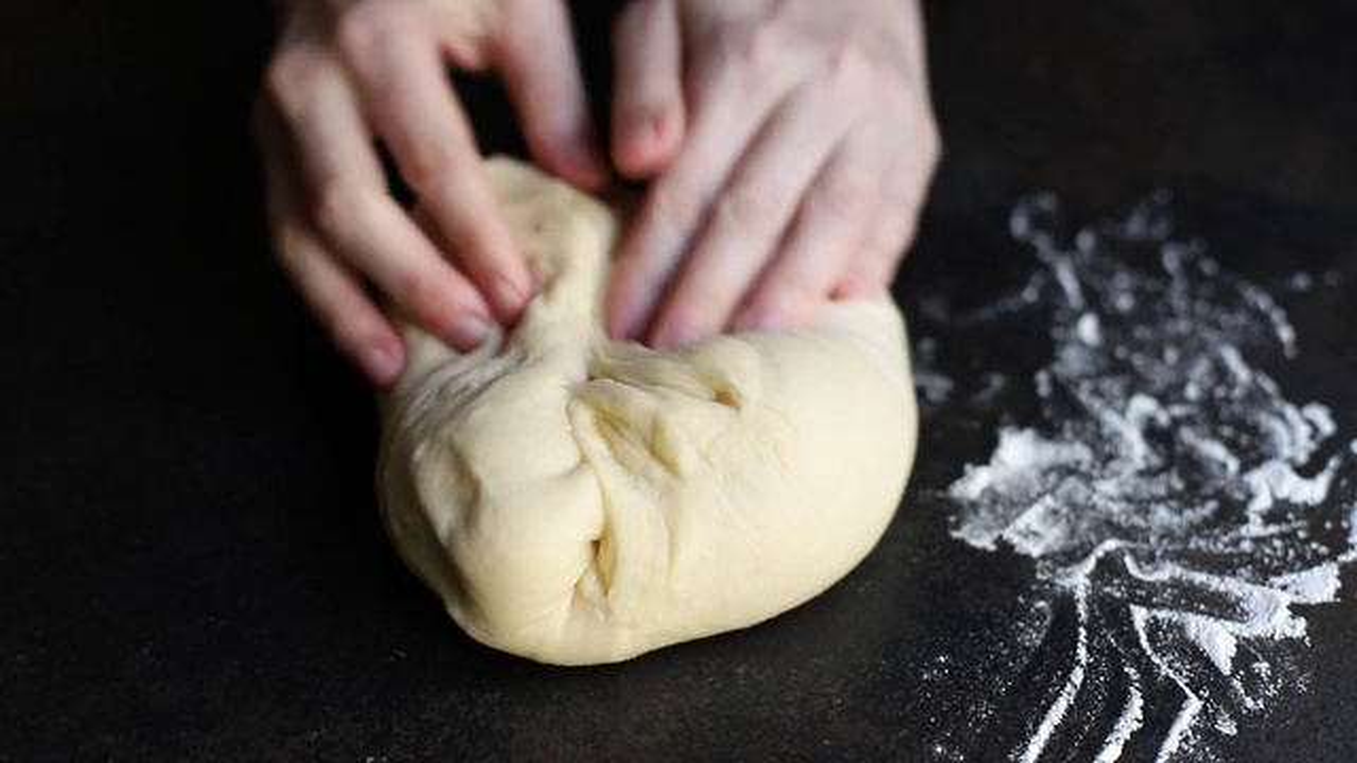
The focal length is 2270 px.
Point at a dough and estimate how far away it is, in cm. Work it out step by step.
Pixel: (637, 460)
Opposite edges: (378, 465), (912, 452)
Size in pixels = √((912 − 378)² + (465 − 452)²) = 534 px
Actual size ≈ 16.5 cm
Depth = focal length × actual size ÷ size in pixels = 2270 × 16.5 ÷ 534 = 70.1 cm
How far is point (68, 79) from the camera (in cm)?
95.5
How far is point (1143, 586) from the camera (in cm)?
74.5
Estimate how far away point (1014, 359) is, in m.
0.844
